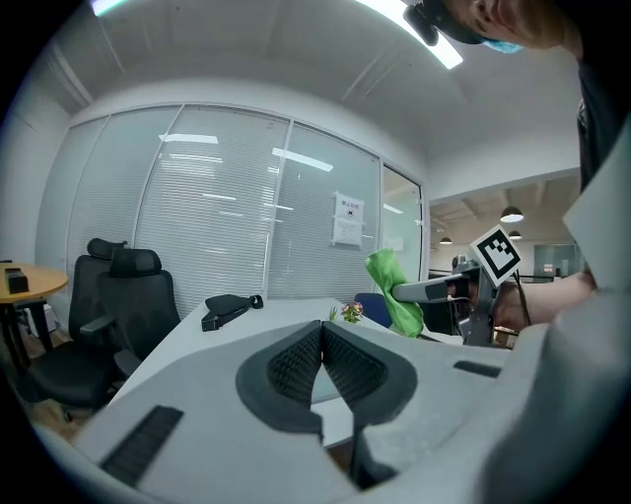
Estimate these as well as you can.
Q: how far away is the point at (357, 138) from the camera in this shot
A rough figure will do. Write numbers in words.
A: One hundred forty-six centimetres
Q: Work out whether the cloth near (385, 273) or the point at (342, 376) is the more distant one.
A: The cloth near (385, 273)
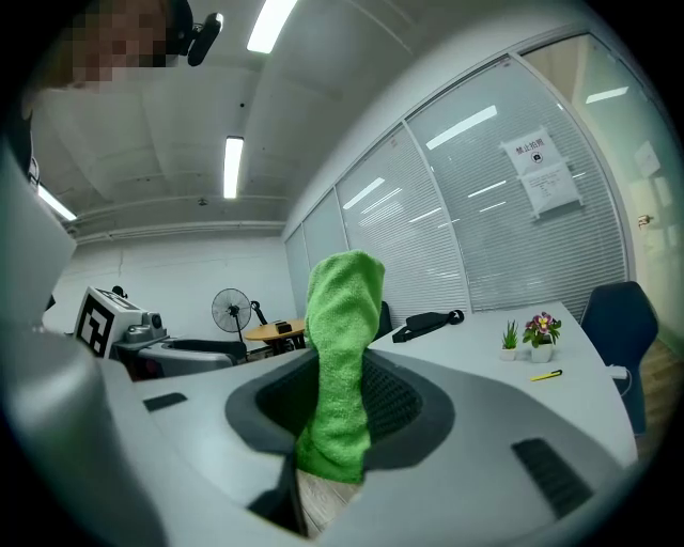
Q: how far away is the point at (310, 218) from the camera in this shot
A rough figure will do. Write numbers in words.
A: Two hundred fifty-two centimetres
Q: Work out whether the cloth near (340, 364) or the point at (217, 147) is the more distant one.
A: The point at (217, 147)
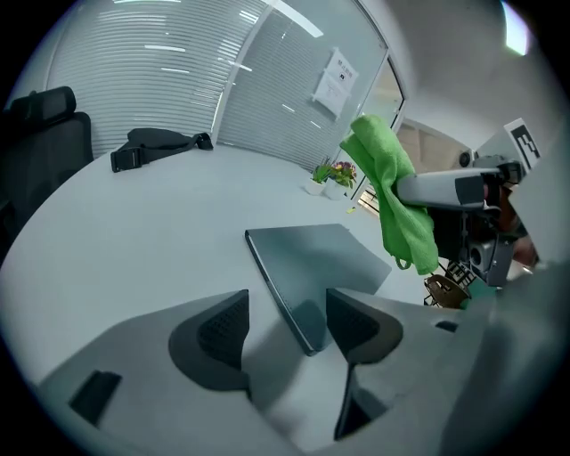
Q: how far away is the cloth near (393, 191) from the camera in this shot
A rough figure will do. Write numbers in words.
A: Nine centimetres
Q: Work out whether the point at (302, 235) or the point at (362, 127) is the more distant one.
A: The point at (302, 235)
